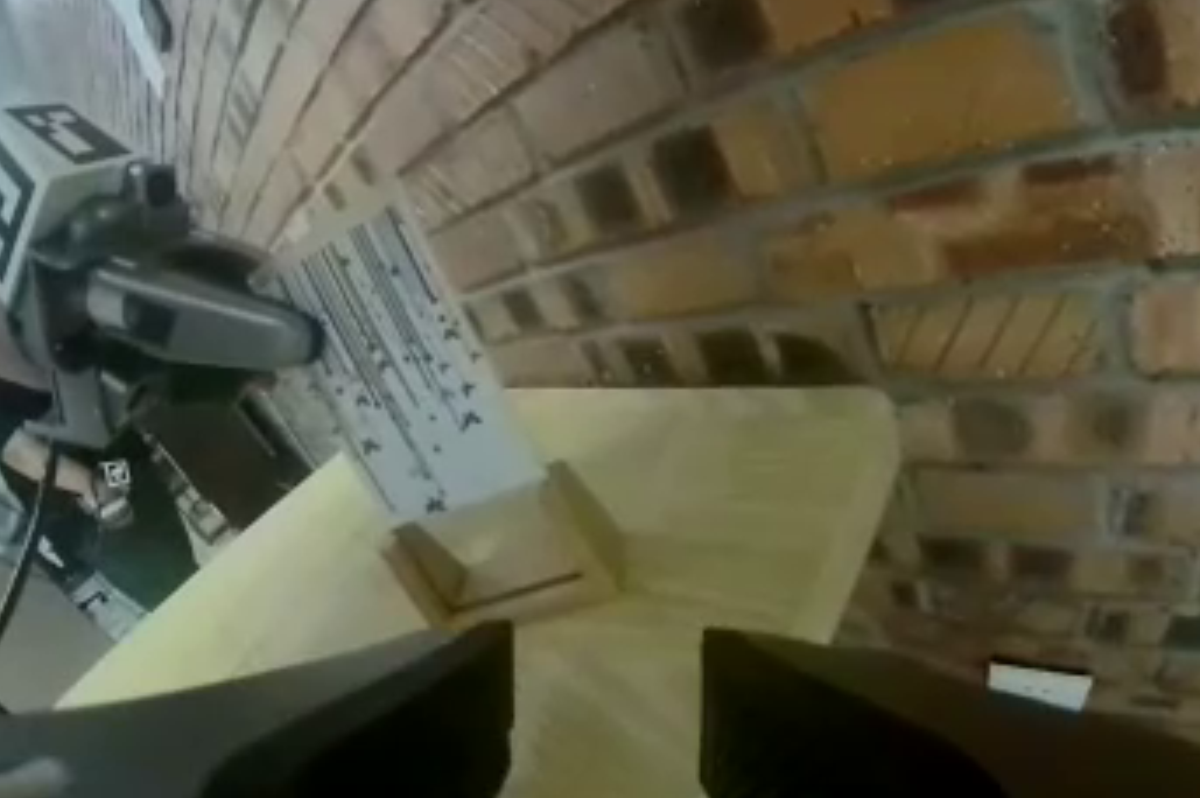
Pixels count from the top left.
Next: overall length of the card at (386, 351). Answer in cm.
13.3 cm
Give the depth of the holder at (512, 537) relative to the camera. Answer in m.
0.252 m
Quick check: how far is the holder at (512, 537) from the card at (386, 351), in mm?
109 mm
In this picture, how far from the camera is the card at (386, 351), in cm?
21.4 cm
